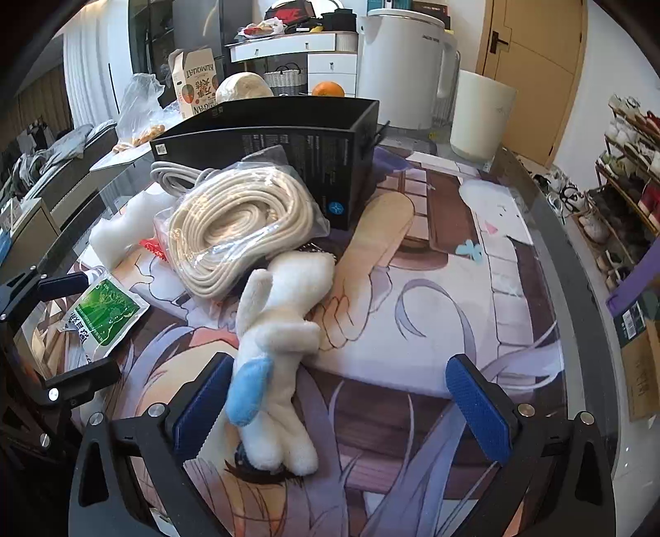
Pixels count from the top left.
Question: Range to the surface at x=153, y=131, in metres? A rough figure will do. Leave out the unit.
Answer: 0.67

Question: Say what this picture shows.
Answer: A gripper's jaws reach over a table with an anime-style printed surface holding a white plush toy, a bagged coil of cord, a green packet and an open black box.

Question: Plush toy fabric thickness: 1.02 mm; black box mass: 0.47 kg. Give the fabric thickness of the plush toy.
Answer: 1.02 mm

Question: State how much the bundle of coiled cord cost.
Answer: Can't tell from the photo.

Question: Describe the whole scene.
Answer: In an indoor room, a black gripper with blue pads is held over a table covered with an anime-style illustration. On the table are a white plush toy, a coil of pale cord in clear plastic, a green and white packet and an open black box. Behind it are a white cabinet, a large white cylindrical container, a wooden door and a rack of shoes.

Question: I'd like to know which is nearer the camera: the surface at x=184, y=234 or the surface at x=160, y=150.
Answer: surface at x=184, y=234

